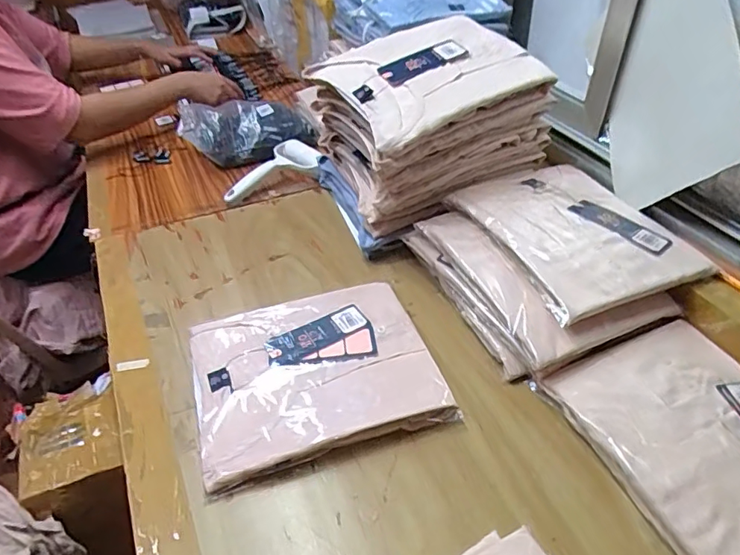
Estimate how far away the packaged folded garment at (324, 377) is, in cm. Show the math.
Edge pixels: (200, 463), (448, 385)
True span ≈ 28.4 cm
Span in the image = √((448 − 200)² + (463 − 385)²) = 260 px
Focal length ≈ 520 px
Distance from the camera = focal length × true span ÷ span in the image = 520 × 28.4 ÷ 260 = 56.8 cm
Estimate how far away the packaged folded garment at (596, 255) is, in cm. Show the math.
Edge pixels: (444, 200), (716, 271)
True span ≈ 34.4 cm
Span in the image = √((716 − 444)² + (271 − 200)²) = 281 px
Distance from the camera = focal length × true span ÷ span in the image = 520 × 34.4 ÷ 281 = 63.7 cm
